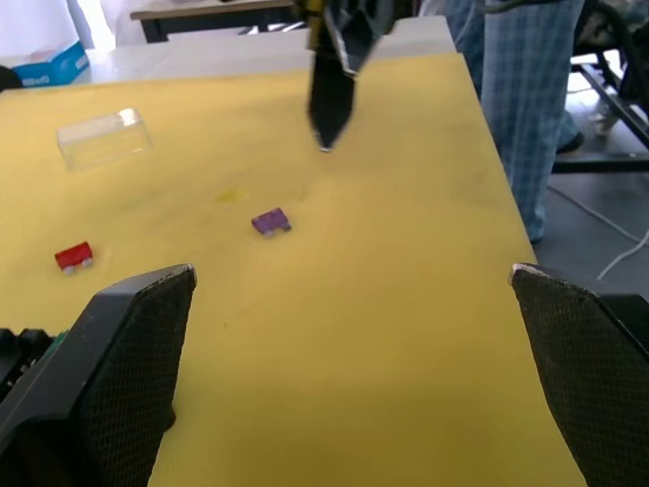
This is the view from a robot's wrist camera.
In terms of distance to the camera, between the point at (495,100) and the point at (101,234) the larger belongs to the point at (495,100).
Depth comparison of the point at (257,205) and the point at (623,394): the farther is the point at (257,205).
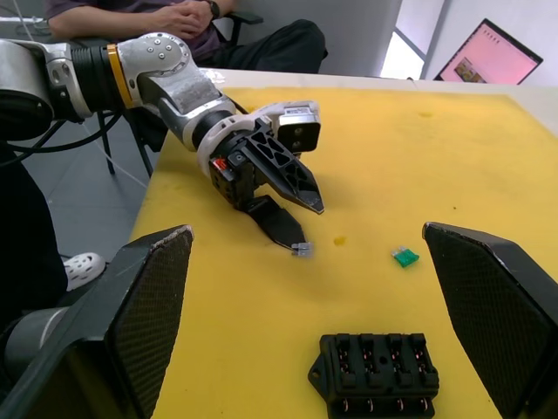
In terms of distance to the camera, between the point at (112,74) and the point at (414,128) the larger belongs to the point at (414,128).
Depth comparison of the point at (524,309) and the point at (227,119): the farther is the point at (227,119).
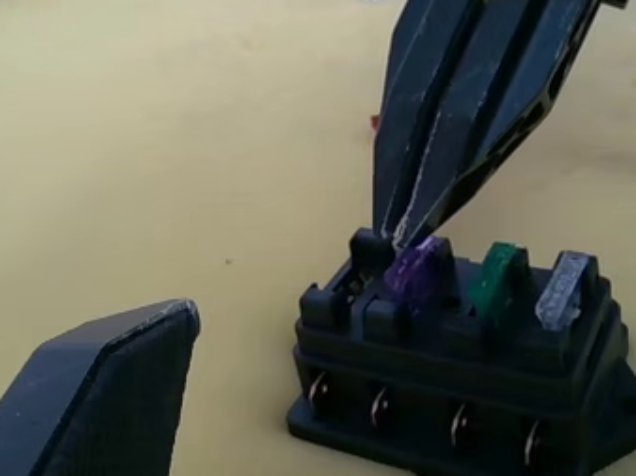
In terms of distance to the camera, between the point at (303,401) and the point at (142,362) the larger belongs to the point at (303,401).
